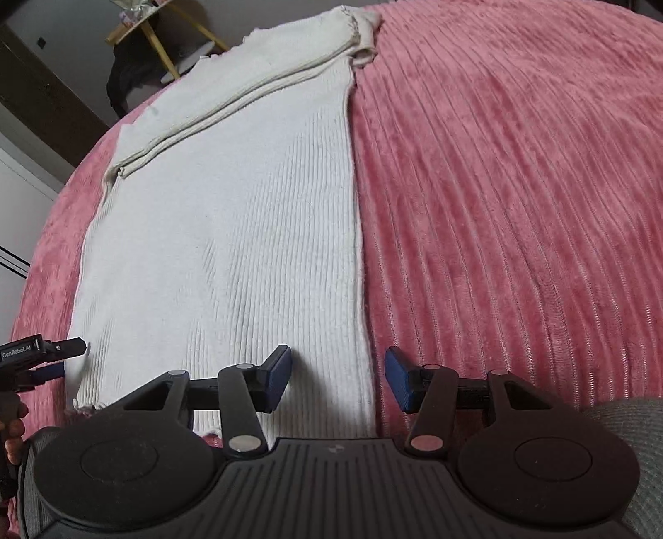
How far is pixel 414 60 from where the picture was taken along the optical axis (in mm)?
220

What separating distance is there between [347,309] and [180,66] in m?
1.934

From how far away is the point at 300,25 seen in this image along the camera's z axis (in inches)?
13.66

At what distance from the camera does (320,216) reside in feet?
0.643

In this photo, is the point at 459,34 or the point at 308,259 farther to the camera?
the point at 459,34

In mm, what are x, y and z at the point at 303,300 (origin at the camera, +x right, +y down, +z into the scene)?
(-19, 11, 179)

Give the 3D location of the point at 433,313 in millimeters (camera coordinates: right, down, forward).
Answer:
(51, 16, 156)

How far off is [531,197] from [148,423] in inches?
8.03

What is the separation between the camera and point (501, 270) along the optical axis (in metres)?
0.148

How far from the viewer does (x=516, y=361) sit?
0.426 feet

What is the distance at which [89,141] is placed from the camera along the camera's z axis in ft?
6.316

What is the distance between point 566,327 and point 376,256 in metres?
0.114

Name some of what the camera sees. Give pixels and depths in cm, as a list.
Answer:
- yellow-legged stand (160, 52): 110.2 cm
- pink ribbed blanket (517, 207): 15.2 cm
- white ribbed knit garment (228, 228): 22.0 cm

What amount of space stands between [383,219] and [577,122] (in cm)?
16.3

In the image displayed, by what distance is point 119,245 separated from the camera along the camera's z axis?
11.33 inches

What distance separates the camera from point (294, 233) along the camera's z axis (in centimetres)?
19.8

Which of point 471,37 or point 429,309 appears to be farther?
point 471,37

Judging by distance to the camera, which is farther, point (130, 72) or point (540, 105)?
point (130, 72)
